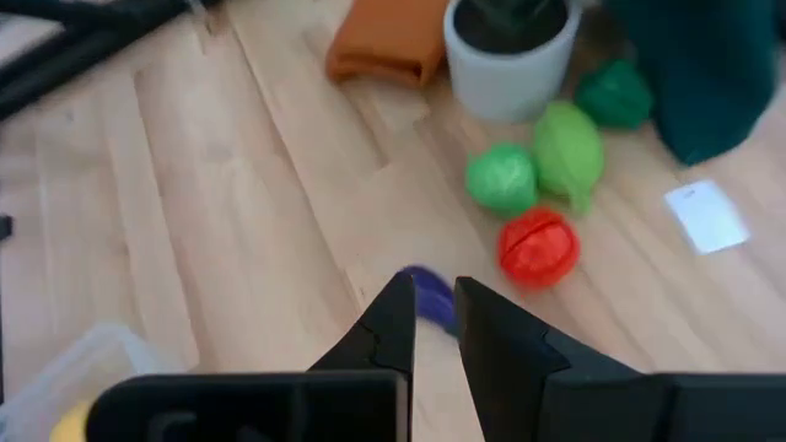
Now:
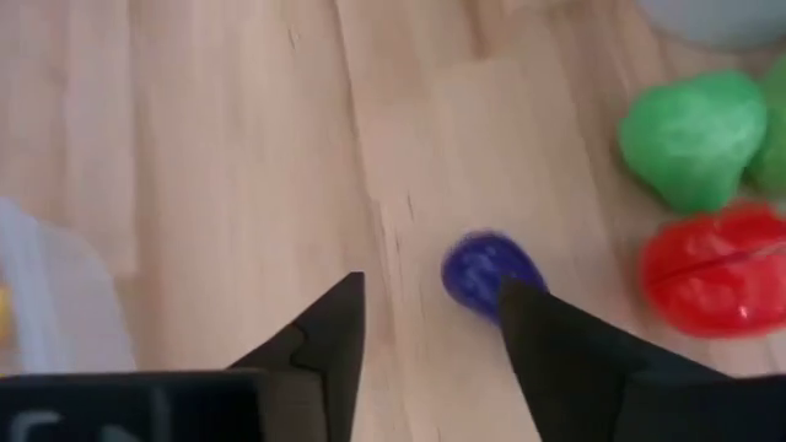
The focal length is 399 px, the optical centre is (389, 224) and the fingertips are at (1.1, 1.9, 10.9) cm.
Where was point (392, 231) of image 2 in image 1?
[357, 285]
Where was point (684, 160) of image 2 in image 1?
[495, 192]
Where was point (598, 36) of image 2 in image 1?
[447, 132]
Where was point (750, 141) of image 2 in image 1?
[525, 174]
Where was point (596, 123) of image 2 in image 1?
[458, 182]
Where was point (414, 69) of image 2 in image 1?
[346, 182]
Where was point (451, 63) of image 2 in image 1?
[366, 172]
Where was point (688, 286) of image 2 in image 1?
[518, 258]
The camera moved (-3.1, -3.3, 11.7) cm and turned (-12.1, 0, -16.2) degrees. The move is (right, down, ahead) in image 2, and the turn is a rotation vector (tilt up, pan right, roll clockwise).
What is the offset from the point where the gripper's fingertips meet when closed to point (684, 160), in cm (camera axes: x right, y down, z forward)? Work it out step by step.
Same point in image 1: (495, 192)
Lens distortion: small
Without the rotation = (495, 192) rotated by (12.1, 0, 16.2) degrees = (515, 138)
Shift in x = 515 - 684 = -169 px
Pixels from centre = 515 - 389 = 126 px
Depth = (focal length · move right - pixels from centre · move ahead) / shift = (399 · (-3.1) - 126 · 11.7) / (-169) = (-1236.9 - 1474.2) / (-169) = -2711.1 / (-169) = 16.0 cm
Right of the camera ≈ 12.0 cm
Down from the camera ≈ -2.6 cm
Offset = (right, down, depth) - fingertips = (12.0, -2.6, 16.0) - (1.1, 1.9, 10.9) = (10.9, -4.5, 5.1) cm
Is that point where the fingertips would close? no
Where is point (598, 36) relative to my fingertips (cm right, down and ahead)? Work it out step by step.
Same point in image 1: (447, 132)
Lens distortion: small
Without the rotation = (447, 132) rotated by (12.1, 0, 16.2) degrees = (488, 61)
Shift in x = 488 - 598 = -110 px
Pixels from centre = 488 - 389 = 99 px
Depth = (focal length · move right - pixels from centre · move ahead) / shift = (399 · (-3.1) - 99 · 11.7) / (-110) = (-1236.9 - 1158.3) / (-110) = -2395.2 / (-110) = 21.8 cm
Right of the camera ≈ 11.6 cm
Down from the camera ≈ -10.4 cm
Offset = (right, down, depth) - fingertips = (11.6, -10.4, 21.8) - (1.1, 1.9, 10.9) = (10.5, -12.3, 10.9) cm
Is that point where the fingertips would close? no
